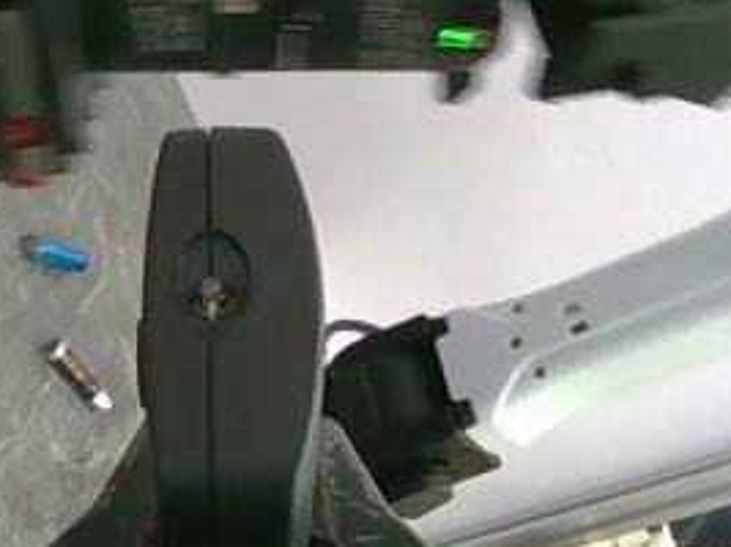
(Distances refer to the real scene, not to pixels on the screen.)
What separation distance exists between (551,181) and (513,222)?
4.2 cm

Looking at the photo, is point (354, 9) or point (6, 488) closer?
point (354, 9)

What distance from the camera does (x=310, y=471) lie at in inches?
3.16

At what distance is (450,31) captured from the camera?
26.8 cm

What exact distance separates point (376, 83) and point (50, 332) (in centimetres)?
40.7

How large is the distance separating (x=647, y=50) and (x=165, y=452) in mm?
218

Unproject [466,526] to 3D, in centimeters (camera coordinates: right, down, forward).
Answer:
(8.3, 21.3, 91.0)

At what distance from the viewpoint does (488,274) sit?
863mm

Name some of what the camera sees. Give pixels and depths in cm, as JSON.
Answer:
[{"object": "remote", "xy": [228, 299], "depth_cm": 7.9}]

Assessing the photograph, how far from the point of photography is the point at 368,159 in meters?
0.830

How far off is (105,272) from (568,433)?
45.9 centimetres

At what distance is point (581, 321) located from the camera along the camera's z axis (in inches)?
19.50

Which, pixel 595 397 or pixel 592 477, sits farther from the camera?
pixel 592 477

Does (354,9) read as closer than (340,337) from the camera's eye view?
Yes

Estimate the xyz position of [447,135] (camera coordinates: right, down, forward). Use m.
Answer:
(0.060, -0.104, 0.822)

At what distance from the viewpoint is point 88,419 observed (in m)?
0.474

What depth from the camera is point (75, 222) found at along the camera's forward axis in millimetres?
533

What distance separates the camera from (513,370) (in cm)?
50.0
